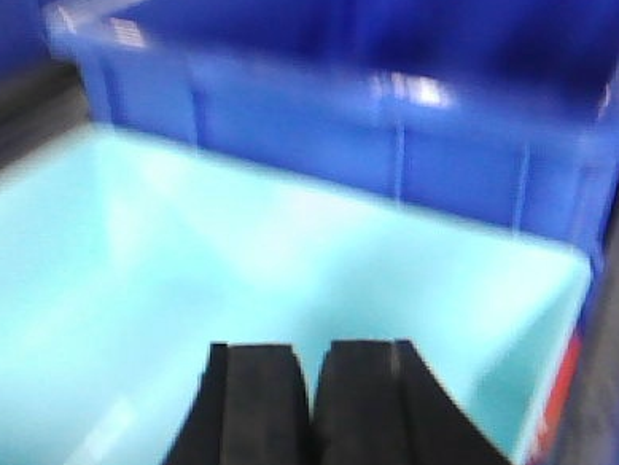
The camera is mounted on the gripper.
Q1. How far is it from point <158, 231> over to point <164, 204>? Report lengths in cm.
A1. approximately 2.7 cm

Q2. From the camera, how far is point <180, 42>? Report lengths in cm.
A2. approximately 60.6 cm

Q3. depth of point <158, 231>
Report lengths in cm.
A3. approximately 53.3 cm

Q4. Compared with point <406, 72>, is point <357, 212> closer to the camera? Answer yes or no.
A4. yes

Q5. So how far is point <180, 42> from point <608, 384>? Report lengths in cm.
A5. approximately 38.6 cm

Q6. which is nearer, point <164, 204> or point <24, 411>
A6. point <24, 411>

Q7. Check whether the distance from the camera to point <608, 384> exceeds 30 cm. Answer yes or no.
A7. yes

